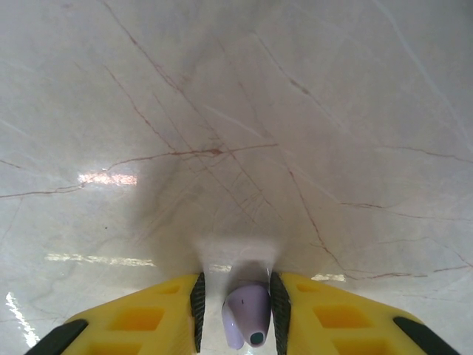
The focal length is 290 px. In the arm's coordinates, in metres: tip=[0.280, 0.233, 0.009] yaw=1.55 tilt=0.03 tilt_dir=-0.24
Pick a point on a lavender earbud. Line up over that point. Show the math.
Lavender earbud: pixel (247, 318)
Spot straight below the gripper: (237, 288)
Error right in the picture ≈ 0.003 m
Error up in the picture ≈ -0.002 m
Picture right, in the arm's axes = (cos(yaw), sin(yaw)) = (cos(1.55), sin(1.55)) = (0.021, 1.000)
Picture up, in the arm's axes = (-sin(yaw), cos(yaw)) = (-1.000, 0.021)
Move = error right * picture right + error up * picture up = 0.003 * (0.021, 1.000) + (-0.002) * (-1.000, 0.021) = (0.002, 0.003) m
New position = tip + move = (0.280, 0.233) + (0.002, 0.003) = (0.282, 0.236) m
Distance to move = sqrt(0.002^2 + 0.003^2) = 0.004 m
Lined up before moving (within 0.02 m)? 0.004 < 0.02, so yes
